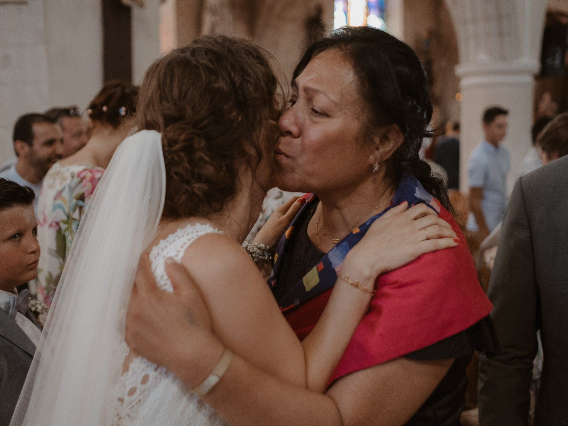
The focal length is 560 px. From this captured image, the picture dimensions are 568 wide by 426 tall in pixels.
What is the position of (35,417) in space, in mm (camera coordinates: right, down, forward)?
(-587, 485, 1344)

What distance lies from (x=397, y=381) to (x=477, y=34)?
24.0 ft

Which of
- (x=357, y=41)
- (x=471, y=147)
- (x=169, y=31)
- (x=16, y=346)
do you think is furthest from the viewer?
(x=169, y=31)

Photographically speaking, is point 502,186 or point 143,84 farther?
point 502,186

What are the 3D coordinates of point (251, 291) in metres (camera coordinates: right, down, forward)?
(-0.07, 0.16, 1.16)

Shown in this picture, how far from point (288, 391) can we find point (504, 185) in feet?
15.3

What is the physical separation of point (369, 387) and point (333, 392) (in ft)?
0.26

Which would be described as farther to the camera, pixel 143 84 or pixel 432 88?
pixel 432 88

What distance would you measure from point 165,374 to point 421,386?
567 millimetres

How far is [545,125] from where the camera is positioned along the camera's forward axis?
4.72m

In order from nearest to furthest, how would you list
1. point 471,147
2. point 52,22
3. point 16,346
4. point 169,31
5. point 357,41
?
point 357,41, point 16,346, point 52,22, point 471,147, point 169,31

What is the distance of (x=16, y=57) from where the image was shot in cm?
463

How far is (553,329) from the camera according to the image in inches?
63.0

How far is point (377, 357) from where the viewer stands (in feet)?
4.01

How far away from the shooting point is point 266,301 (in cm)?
118

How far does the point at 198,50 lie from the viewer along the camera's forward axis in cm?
129

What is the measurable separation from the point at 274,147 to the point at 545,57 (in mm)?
9594

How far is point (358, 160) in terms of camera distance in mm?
1507

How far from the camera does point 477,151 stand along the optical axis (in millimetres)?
5284

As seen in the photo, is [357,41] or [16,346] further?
[16,346]

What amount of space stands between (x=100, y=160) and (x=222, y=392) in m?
2.23

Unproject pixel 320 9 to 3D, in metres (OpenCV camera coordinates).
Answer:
(0.92, -5.14, 14.14)

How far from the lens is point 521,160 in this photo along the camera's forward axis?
7370 mm
